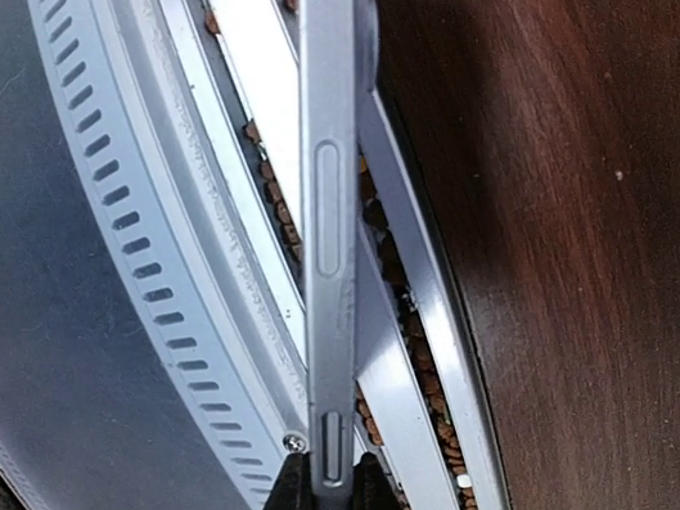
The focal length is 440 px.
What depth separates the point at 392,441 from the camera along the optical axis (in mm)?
160

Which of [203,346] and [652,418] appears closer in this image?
[652,418]

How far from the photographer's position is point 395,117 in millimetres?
120

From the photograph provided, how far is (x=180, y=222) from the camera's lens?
0.498 ft

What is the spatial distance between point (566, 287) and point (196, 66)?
13.9 centimetres

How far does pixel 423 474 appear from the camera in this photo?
163 millimetres

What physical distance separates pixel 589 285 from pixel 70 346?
0.797ft

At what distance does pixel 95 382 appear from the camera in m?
0.207

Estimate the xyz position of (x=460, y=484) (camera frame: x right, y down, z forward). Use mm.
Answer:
(52, 99, 165)

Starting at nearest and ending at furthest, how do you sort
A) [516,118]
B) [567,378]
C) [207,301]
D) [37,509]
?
[516,118] < [567,378] < [207,301] < [37,509]

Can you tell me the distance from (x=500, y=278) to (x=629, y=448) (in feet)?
0.308

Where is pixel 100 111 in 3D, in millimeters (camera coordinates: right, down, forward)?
(-93, -56, 146)

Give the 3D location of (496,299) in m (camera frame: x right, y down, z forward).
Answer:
(0.049, 0.014, 0.130)

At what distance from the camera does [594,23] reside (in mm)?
93

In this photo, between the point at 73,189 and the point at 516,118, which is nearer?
the point at 516,118

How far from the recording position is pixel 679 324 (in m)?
0.113

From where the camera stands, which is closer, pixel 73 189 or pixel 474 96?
pixel 474 96

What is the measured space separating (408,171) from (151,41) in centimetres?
10.0

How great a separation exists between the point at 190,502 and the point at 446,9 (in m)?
0.273

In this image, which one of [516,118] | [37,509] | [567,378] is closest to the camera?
[516,118]

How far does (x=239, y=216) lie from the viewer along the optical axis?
5.74 inches

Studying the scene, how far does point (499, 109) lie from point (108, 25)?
0.463ft

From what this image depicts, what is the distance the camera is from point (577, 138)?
0.106 metres
